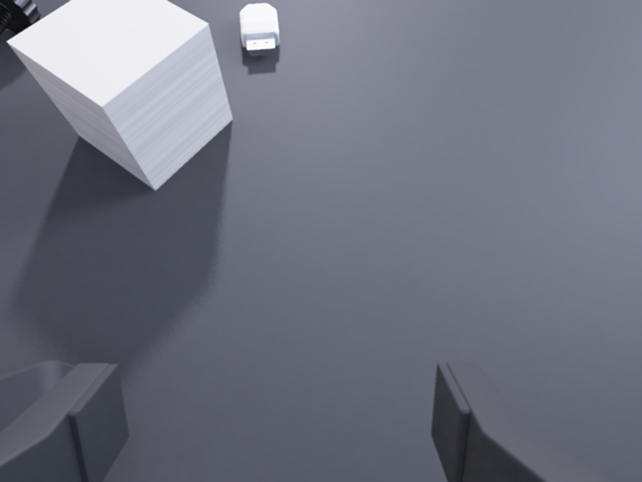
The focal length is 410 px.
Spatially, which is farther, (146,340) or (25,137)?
(25,137)

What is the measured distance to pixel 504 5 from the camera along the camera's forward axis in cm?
24.1

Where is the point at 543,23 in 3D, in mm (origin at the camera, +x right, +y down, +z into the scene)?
(126, -123, 235)

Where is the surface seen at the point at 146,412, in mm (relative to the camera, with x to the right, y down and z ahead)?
(-61, 60, 144)

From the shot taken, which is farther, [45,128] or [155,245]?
[45,128]

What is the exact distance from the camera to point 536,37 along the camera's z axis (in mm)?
230

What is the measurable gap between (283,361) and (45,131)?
0.16m

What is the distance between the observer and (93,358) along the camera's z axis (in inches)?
5.97

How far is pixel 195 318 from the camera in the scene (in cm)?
15.9

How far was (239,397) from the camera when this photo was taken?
0.481 feet

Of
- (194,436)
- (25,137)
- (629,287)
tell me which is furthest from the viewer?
(25,137)

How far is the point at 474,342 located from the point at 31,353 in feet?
0.54

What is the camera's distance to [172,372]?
0.492ft

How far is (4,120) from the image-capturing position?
199mm

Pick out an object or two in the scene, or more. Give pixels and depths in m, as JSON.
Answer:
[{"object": "plug", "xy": [259, 29], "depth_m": 0.215}, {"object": "block", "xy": [130, 79], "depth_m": 0.143}]

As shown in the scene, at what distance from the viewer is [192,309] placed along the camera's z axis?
0.525ft

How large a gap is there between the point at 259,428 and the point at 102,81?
0.429 feet

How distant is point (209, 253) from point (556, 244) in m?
0.14
